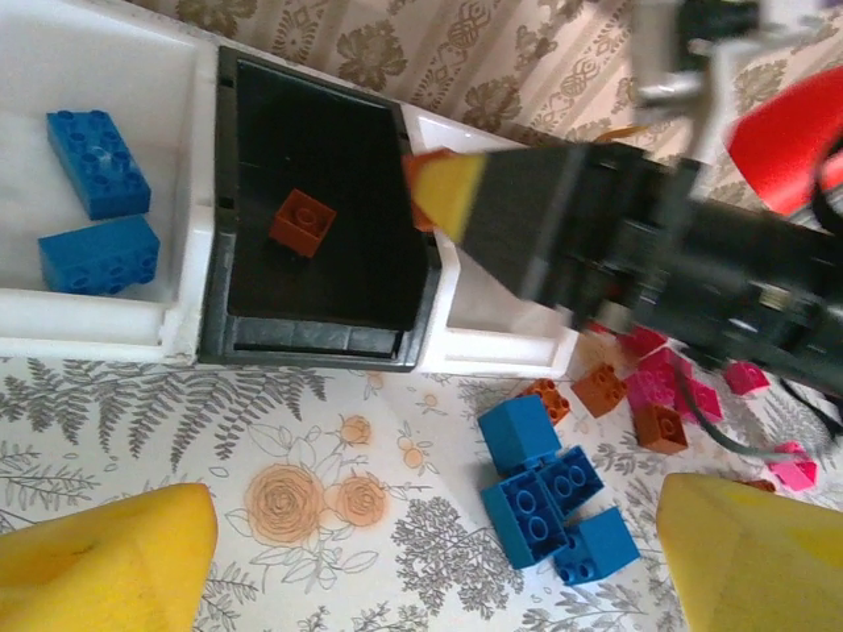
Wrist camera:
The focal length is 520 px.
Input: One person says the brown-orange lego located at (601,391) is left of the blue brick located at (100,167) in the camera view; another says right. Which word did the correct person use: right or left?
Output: right
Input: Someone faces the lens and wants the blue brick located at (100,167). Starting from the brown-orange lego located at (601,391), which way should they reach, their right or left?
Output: right
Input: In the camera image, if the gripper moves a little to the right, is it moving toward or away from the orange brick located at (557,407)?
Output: toward
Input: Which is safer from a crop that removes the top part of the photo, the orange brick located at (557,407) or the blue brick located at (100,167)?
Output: the orange brick
